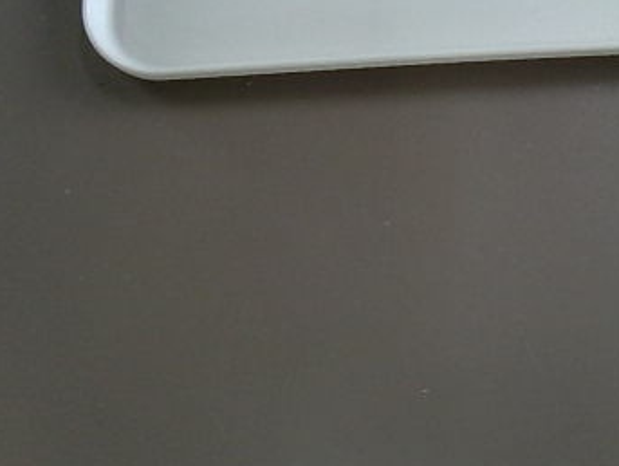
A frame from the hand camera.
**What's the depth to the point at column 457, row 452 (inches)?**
12.4

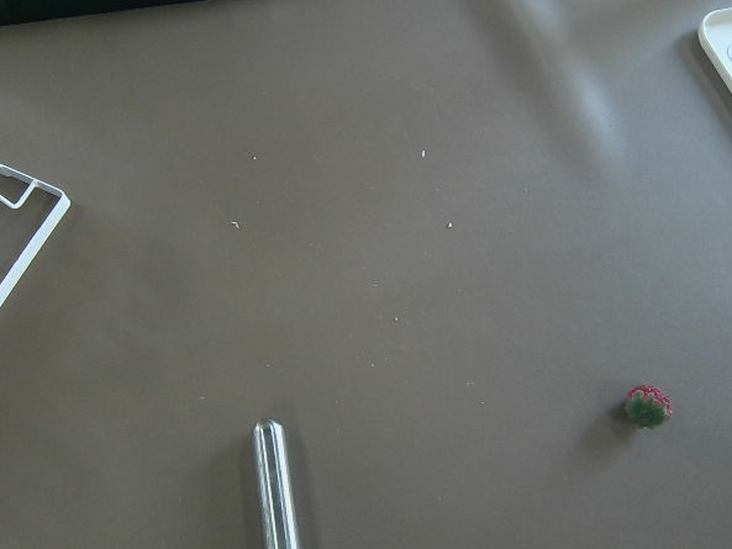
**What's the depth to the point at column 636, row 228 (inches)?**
20.2

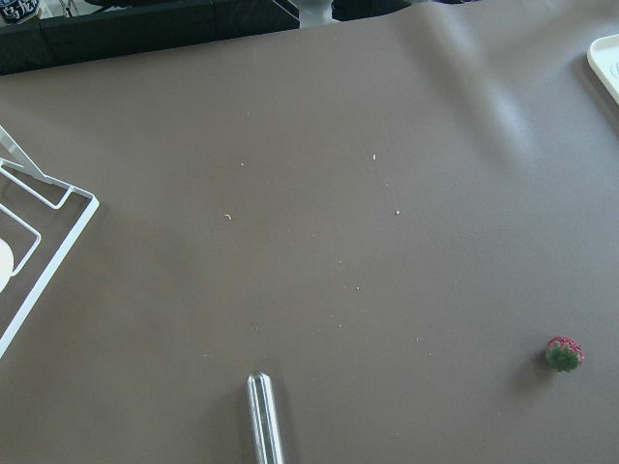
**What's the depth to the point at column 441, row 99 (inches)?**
21.6

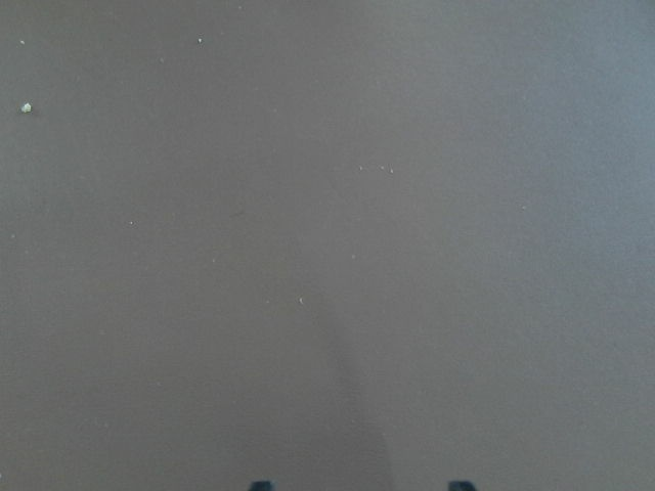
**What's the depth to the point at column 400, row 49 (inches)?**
8.7

